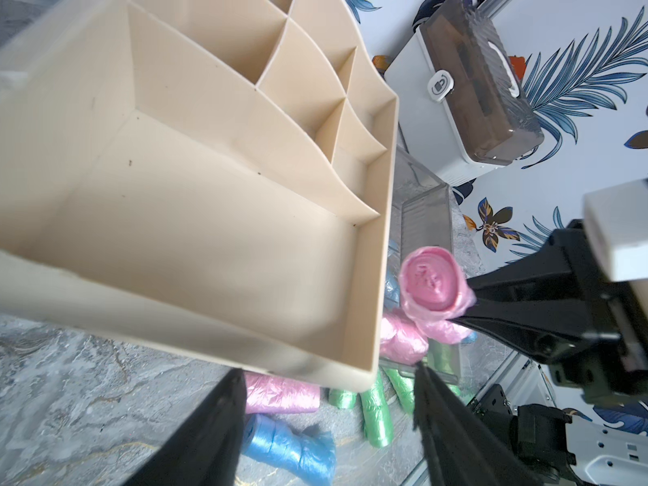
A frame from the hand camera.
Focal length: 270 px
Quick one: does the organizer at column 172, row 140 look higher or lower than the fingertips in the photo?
Higher
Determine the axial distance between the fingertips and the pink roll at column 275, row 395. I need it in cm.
13.8 centimetres
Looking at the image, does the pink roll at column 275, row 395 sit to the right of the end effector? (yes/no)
No
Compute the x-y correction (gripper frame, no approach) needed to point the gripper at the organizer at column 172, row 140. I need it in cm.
Left by 7.8 centimetres, then up by 6.4 centimetres
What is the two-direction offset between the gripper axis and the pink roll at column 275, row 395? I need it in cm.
Left by 6.7 centimetres, then down by 21.6 centimetres
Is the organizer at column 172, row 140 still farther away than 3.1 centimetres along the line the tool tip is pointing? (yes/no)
Yes
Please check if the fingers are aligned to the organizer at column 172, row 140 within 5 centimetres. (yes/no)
No
